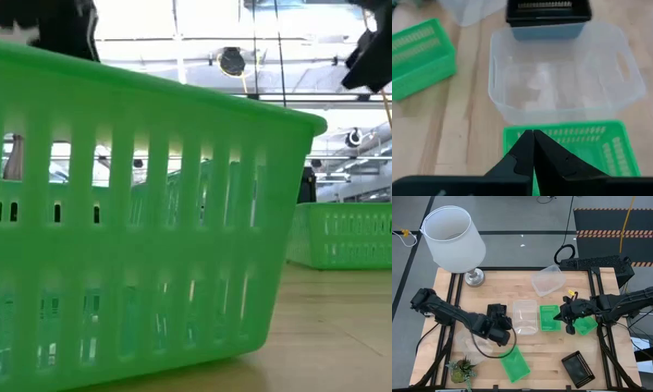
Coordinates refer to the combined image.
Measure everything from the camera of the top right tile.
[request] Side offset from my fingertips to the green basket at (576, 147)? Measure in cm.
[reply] Right: 7.8 centimetres
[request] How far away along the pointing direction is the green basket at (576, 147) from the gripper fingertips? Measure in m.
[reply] Approximately 0.128 metres
